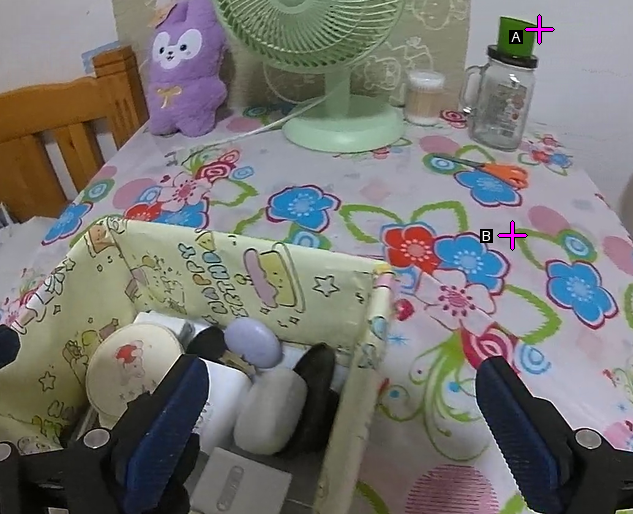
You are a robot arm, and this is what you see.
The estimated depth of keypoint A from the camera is 45 centimeters.
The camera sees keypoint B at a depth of 34 centimeters.
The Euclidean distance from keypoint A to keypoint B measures 40 centimeters.
